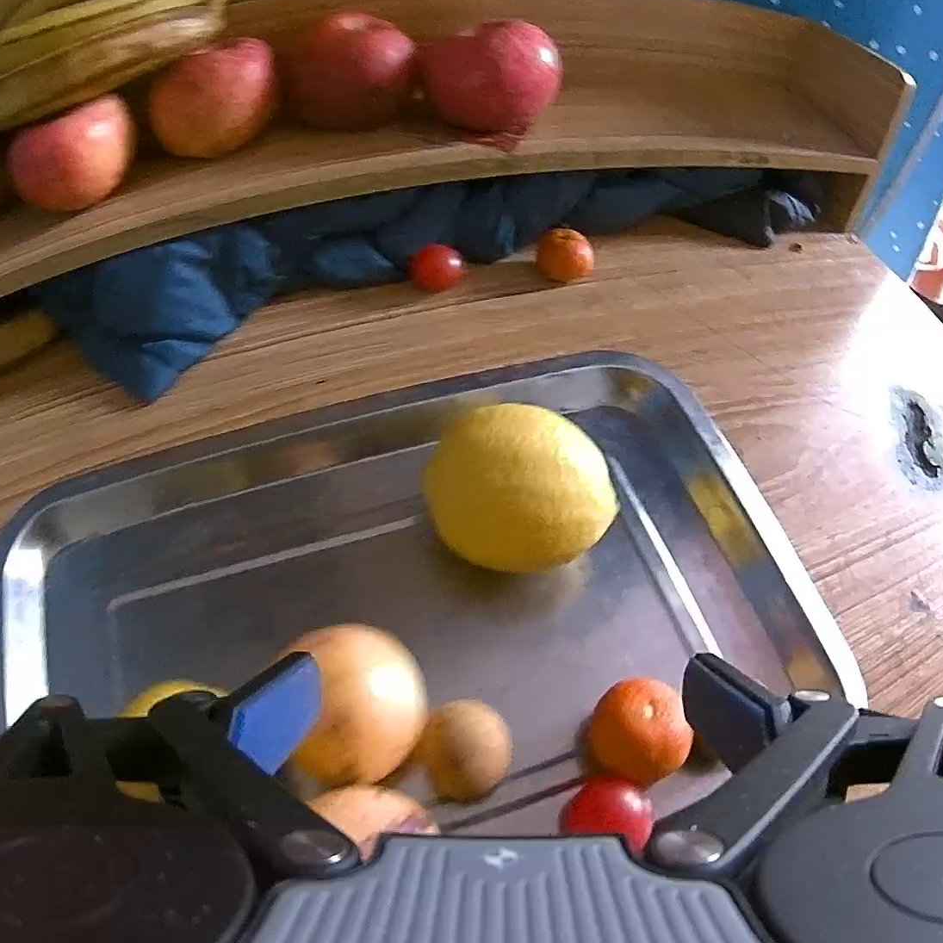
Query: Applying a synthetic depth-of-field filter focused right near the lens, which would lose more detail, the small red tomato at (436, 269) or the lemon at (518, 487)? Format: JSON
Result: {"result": "the small red tomato"}
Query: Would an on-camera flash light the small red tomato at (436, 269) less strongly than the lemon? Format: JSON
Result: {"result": "yes"}
